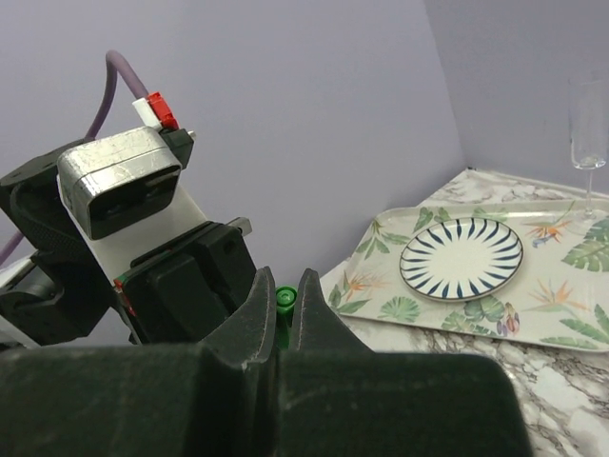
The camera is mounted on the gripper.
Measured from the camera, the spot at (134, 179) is 15 cm away.
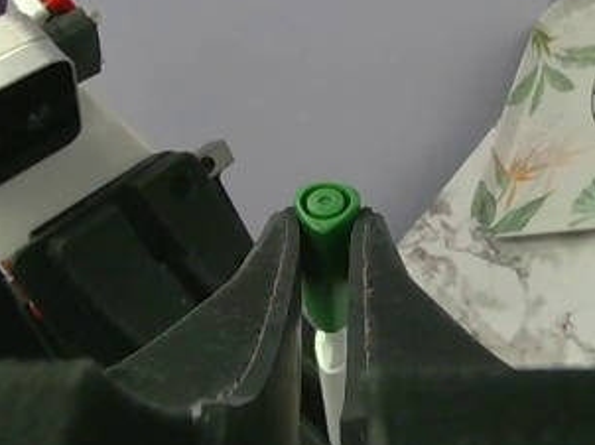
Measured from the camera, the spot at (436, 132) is 82 cm away.
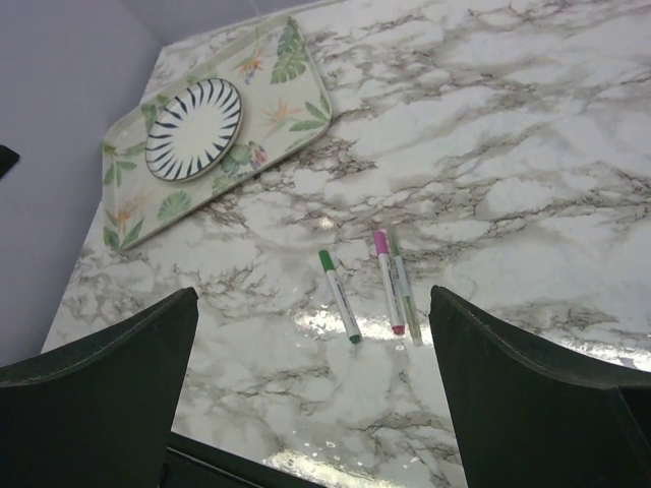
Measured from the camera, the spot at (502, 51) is 51 cm away.
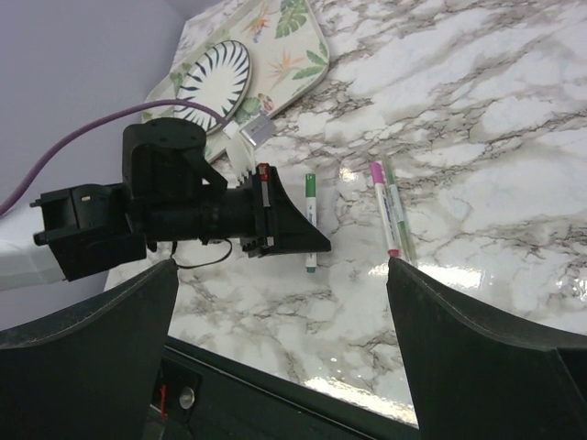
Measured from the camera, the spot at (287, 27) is 63 cm away.
